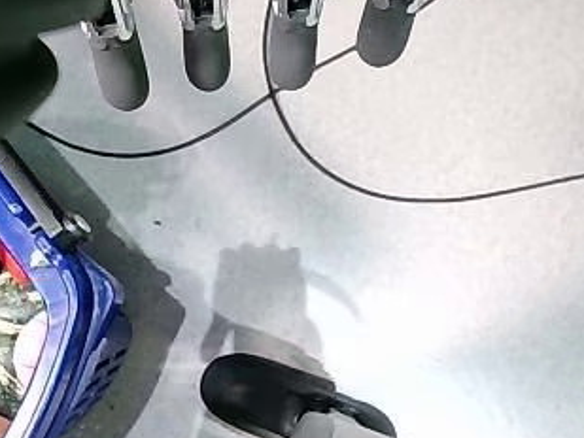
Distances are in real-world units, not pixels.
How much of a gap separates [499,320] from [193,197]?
0.319m

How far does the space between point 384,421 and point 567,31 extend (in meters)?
0.427

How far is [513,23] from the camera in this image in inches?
25.15

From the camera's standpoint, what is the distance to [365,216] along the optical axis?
23.81 inches

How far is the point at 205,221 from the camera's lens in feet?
2.006

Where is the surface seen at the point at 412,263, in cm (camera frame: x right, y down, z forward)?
(11.6, 4.3, 59.4)

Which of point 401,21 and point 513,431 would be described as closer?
point 401,21

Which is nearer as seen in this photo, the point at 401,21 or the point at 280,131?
the point at 401,21

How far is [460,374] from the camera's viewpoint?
57.3 cm

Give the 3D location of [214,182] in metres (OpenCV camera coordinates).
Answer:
(-0.081, -0.038, 0.619)

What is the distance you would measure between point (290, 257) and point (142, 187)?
17.3 cm

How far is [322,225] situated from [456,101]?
186mm

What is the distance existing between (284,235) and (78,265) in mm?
343

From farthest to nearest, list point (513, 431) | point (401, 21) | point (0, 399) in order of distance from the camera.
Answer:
1. point (513, 431)
2. point (0, 399)
3. point (401, 21)

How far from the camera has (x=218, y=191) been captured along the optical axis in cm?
61.7

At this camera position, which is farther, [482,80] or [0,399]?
[482,80]

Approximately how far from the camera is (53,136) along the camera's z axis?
2.084 feet

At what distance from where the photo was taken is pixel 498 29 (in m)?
0.639

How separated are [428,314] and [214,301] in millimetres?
207

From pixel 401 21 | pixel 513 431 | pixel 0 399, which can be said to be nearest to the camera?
pixel 401 21

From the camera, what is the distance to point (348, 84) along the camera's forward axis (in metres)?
0.633

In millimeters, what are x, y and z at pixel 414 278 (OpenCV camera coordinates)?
(118, 57, 591)

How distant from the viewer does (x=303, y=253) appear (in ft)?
1.970
